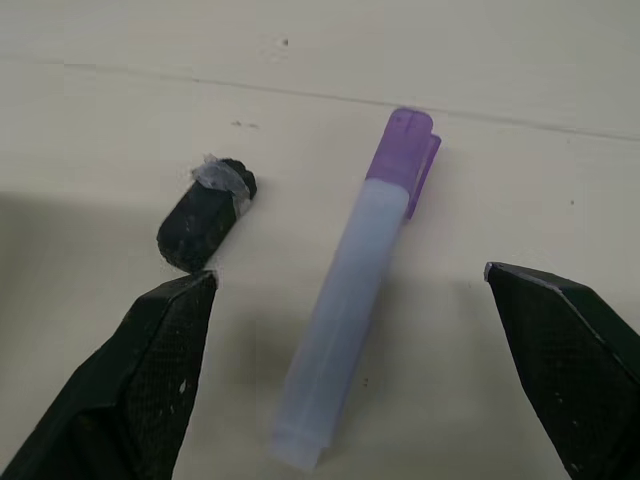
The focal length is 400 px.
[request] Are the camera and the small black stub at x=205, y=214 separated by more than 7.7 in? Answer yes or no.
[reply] No
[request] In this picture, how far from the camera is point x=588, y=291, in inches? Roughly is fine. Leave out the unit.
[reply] 3
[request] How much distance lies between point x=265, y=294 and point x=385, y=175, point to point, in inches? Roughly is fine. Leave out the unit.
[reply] 2
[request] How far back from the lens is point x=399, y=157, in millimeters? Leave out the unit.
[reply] 134
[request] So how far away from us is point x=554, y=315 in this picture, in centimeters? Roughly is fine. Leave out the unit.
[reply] 7
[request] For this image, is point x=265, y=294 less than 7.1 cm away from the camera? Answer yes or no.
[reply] No
